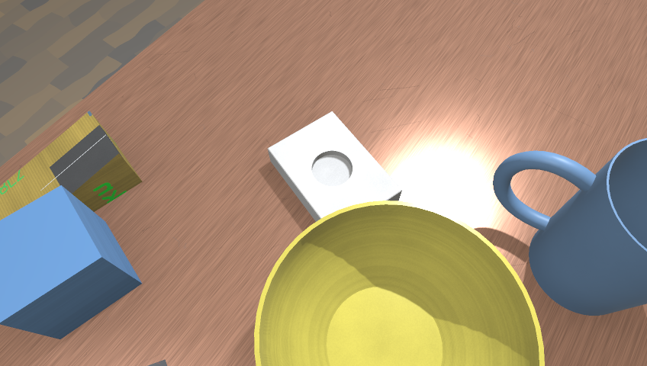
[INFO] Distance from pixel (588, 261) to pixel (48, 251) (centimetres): 28.0
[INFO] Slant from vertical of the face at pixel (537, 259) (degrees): 2
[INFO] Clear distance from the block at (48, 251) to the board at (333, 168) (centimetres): 11.5
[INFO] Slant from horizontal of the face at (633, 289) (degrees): 88
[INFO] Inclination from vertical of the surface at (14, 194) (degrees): 75
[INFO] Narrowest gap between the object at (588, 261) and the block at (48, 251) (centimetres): 22.3
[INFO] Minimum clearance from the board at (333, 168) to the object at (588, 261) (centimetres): 5.6
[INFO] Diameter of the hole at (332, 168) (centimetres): 2.8
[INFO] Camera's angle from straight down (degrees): 28
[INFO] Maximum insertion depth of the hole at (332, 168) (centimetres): 0.5
